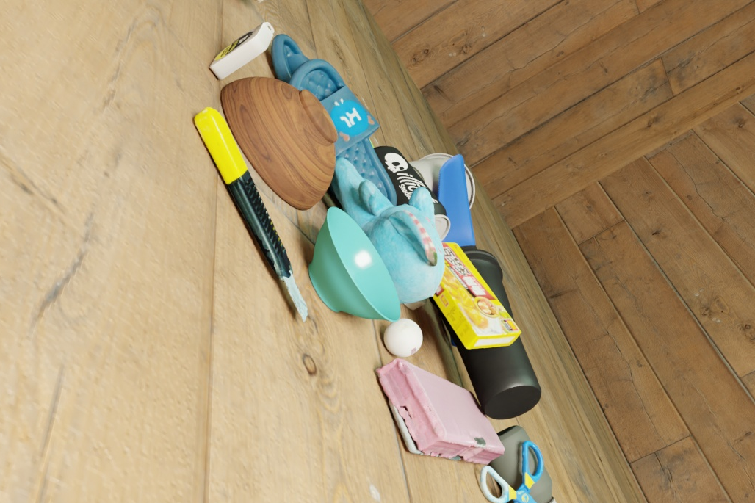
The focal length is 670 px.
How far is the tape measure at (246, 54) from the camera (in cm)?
67.0
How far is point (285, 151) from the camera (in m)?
0.651
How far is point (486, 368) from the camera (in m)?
0.800
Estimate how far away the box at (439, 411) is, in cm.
71.0
